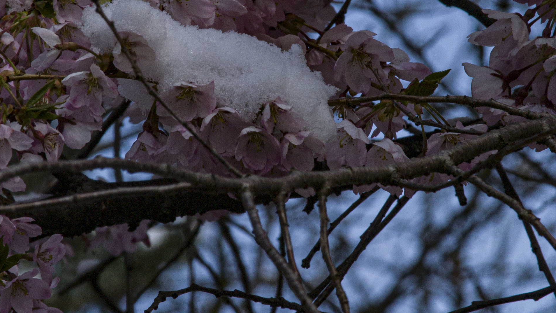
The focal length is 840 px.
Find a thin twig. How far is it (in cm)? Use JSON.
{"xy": [439, 100], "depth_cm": 42.4}
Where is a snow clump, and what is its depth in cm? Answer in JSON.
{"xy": [217, 64], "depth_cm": 45.6}
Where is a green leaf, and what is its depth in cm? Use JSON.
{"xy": [426, 84], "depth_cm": 45.7}
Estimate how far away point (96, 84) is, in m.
0.444
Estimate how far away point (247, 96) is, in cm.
44.6
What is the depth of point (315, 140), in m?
0.451
